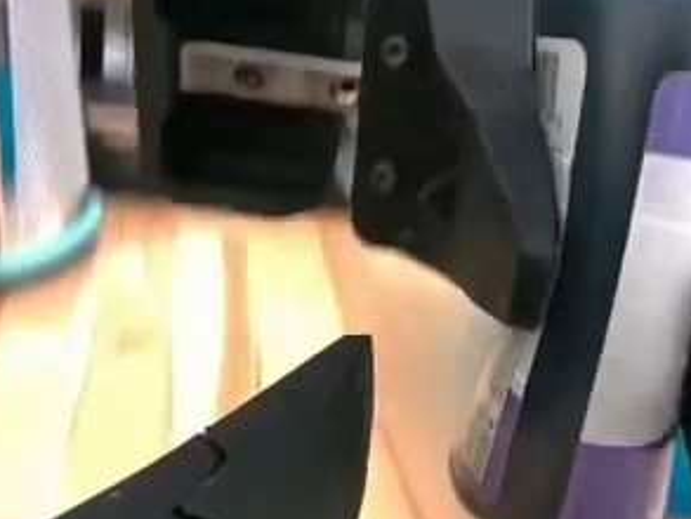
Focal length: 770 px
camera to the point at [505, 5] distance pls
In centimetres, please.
Estimated at 12.8cm.

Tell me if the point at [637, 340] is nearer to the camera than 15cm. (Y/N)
Y

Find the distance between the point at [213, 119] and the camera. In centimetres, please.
Roughly 16.4cm.

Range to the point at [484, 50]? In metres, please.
Looks like 0.123m.

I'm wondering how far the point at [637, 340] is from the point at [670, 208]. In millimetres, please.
Approximately 17mm.

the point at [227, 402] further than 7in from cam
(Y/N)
Y

